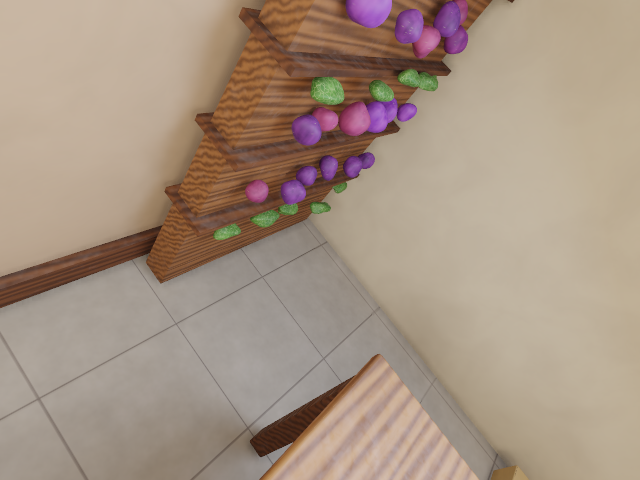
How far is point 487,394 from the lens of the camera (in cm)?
249.6

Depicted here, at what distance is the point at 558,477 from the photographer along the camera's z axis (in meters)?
2.386

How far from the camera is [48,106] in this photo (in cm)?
104.7

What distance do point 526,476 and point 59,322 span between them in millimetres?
2648

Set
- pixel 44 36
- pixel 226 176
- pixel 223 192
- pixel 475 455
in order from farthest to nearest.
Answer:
pixel 475 455 → pixel 223 192 → pixel 226 176 → pixel 44 36

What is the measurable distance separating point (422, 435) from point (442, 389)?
1566 millimetres

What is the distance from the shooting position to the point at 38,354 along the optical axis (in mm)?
1563

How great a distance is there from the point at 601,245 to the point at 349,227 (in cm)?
142.0

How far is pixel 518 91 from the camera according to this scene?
1.884 metres

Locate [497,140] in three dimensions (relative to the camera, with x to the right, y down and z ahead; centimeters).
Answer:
(89.8, -50.3, 200.4)

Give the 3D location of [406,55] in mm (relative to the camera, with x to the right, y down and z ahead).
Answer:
(368, -784, 1684)

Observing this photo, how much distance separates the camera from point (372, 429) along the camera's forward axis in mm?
1142

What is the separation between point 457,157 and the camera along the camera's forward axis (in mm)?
2148

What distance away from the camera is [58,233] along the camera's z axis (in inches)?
59.78

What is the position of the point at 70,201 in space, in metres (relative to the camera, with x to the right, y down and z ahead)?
(-0.890, -0.137, 1.413)

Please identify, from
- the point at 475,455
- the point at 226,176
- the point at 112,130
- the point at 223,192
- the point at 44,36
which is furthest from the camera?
the point at 475,455

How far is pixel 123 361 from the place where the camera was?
1.712m

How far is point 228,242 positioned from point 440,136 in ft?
4.257

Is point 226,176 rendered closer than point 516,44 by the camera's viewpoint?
Yes

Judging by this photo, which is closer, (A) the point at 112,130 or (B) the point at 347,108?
(A) the point at 112,130

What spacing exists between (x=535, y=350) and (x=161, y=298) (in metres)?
2.041

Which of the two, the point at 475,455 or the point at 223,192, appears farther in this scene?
the point at 475,455

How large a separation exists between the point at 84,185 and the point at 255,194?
1.973ft
